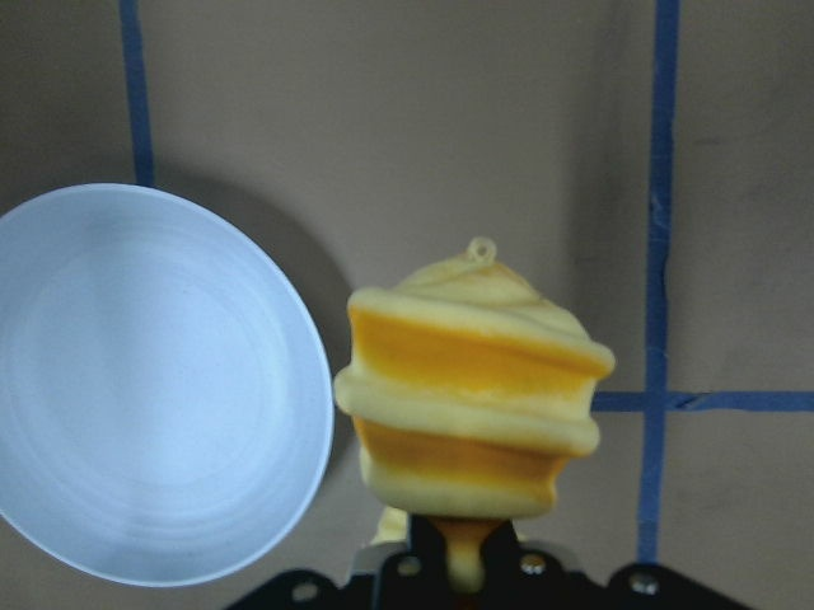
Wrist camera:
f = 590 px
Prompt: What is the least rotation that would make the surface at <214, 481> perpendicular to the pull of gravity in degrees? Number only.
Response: 1

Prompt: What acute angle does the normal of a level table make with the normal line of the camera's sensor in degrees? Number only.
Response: 12

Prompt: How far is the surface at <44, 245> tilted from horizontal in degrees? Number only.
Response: 48

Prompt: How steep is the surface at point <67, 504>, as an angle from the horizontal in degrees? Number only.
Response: 42

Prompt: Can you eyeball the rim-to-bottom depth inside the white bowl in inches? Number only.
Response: 1.0

